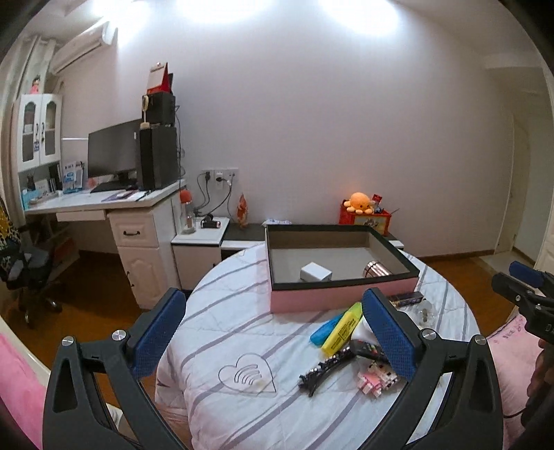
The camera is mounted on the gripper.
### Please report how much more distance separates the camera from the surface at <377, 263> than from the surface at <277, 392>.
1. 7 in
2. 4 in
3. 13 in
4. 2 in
1.

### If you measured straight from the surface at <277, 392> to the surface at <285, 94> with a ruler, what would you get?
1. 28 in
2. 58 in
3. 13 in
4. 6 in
2.

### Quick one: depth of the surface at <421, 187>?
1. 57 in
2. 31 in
1.

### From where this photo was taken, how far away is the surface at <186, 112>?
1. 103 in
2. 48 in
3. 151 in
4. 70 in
2.

